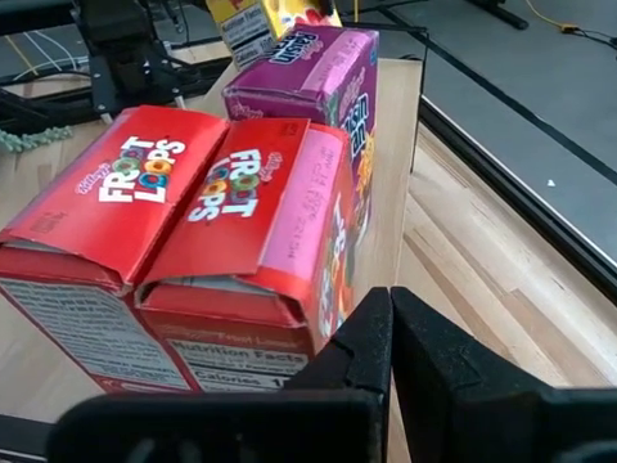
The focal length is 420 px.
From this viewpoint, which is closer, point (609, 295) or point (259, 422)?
point (259, 422)

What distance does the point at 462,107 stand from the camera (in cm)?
223.3

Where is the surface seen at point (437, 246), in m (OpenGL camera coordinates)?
(0.142, -0.016, -0.445)

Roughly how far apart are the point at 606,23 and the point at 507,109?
4.882 ft

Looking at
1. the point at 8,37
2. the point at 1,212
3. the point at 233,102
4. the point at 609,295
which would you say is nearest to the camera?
the point at 233,102

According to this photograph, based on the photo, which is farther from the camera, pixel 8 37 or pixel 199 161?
pixel 8 37

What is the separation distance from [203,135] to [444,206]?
400 millimetres

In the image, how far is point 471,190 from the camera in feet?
1.637

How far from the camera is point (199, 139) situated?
0.443ft

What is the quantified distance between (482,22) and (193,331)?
354.8 centimetres

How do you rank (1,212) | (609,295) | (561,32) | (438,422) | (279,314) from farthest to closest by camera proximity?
(561,32) → (1,212) → (609,295) → (279,314) → (438,422)

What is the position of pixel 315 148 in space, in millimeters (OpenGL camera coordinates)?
(2, 24, -123)

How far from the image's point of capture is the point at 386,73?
411mm

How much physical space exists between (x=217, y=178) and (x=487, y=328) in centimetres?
33.7

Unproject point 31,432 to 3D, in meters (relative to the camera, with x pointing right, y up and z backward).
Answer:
(-0.105, -0.076, -0.169)

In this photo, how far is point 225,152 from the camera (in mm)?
126

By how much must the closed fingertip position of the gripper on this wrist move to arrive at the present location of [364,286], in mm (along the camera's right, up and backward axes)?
(11, -13, -136)

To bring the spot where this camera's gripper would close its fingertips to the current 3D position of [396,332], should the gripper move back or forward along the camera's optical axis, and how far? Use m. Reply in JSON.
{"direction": "back", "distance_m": 0.023}

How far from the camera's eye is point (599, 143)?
1902mm

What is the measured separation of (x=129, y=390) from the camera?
158mm

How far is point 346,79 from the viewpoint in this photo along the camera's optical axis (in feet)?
0.529

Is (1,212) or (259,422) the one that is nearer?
(259,422)

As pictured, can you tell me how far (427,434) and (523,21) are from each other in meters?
3.590

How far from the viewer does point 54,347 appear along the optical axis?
0.402 metres

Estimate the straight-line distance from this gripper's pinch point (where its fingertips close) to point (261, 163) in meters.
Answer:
0.052

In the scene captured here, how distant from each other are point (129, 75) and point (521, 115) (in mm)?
2080

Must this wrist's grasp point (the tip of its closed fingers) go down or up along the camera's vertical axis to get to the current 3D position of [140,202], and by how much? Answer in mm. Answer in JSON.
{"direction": "up", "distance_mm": 26}
